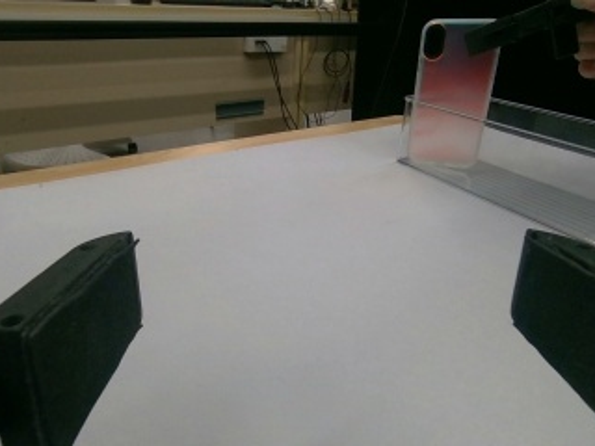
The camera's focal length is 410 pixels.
Q1. At what distance from the camera does the case at (456, 95) appear (cm)?
A1. 42.1 cm

Q2. Find the distance between the tray at (577, 209) and the camera. In cm, please.
A2. 38.5 cm

Q3. Figure out the depth difference between the spot at pixel (196, 162) and the closer spot at pixel (145, 255)
In cm, please.
A3. 15.6 cm

Q4. Can you tell me whether the spot at pixel (439, 166) or the spot at pixel (231, 222) is closer to the camera?
A4. The spot at pixel (231, 222)

Q5. i need the depth for the spot at pixel (488, 333)
In cm, please.
A5. 23.4 cm

Q6. Where along the depth axis is the spot at pixel (175, 140), counting from the camera (cm)?
A6. 158.6 cm

Q7. Length of the straight line joining the tray at (577, 209) and the case at (456, 95) (cm)?
A7. 15.8 cm

Q8. distance camera the spot at pixel (125, 64)
In cm, please.
A8. 126.1 cm

